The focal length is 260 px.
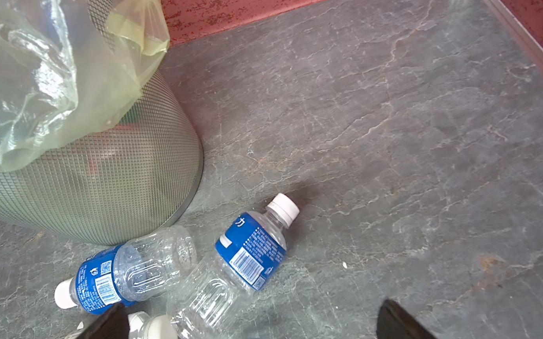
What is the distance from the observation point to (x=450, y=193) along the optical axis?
0.999 ft

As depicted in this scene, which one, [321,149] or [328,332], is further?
[321,149]

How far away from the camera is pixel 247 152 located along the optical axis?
379 millimetres

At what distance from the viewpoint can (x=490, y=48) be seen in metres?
0.377

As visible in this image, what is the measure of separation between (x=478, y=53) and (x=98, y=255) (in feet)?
1.753

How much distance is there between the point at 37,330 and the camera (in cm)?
31.8

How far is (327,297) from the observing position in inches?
11.04

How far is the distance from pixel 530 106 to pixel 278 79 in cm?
31.0

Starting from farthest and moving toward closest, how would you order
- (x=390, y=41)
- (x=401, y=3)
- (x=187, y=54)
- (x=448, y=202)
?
(x=187, y=54), (x=401, y=3), (x=390, y=41), (x=448, y=202)

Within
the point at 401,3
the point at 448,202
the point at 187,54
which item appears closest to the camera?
the point at 448,202

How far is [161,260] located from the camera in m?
0.271

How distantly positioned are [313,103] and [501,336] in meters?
0.301

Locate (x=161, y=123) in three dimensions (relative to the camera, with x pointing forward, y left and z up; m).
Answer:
(0.294, 0.127, 0.050)

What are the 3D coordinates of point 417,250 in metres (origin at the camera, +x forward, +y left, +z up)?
(0.286, -0.147, -0.077)

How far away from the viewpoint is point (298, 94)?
1.339 ft

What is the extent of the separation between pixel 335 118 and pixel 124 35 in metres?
0.273

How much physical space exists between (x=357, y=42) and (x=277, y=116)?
0.569 ft

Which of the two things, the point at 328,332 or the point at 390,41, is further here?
the point at 390,41

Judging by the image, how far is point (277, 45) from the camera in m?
0.465

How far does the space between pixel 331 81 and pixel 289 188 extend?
0.569 feet

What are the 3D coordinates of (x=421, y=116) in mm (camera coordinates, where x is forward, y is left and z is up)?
(352, -188, 63)

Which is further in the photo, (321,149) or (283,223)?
(321,149)

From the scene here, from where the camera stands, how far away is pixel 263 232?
26.0cm
